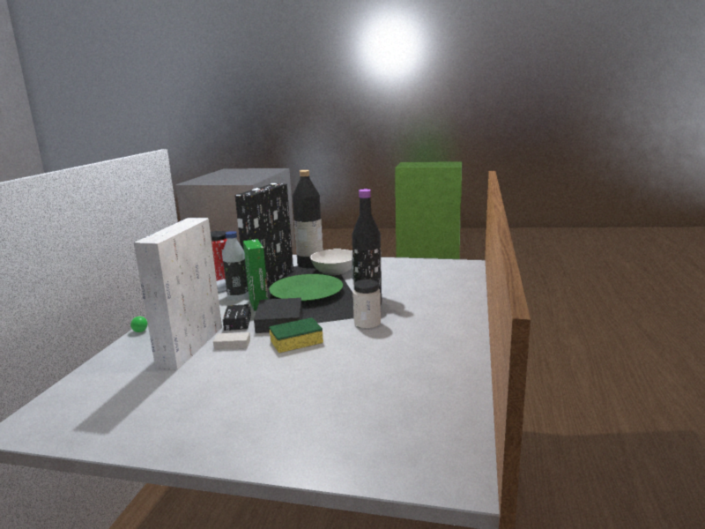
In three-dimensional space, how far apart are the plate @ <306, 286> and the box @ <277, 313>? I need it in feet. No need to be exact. 1 foot
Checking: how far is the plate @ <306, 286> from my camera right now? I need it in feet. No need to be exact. 5 feet
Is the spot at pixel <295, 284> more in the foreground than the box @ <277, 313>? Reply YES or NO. NO
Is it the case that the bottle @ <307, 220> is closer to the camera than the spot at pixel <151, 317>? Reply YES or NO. NO
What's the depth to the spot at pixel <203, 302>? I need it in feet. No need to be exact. 4 feet
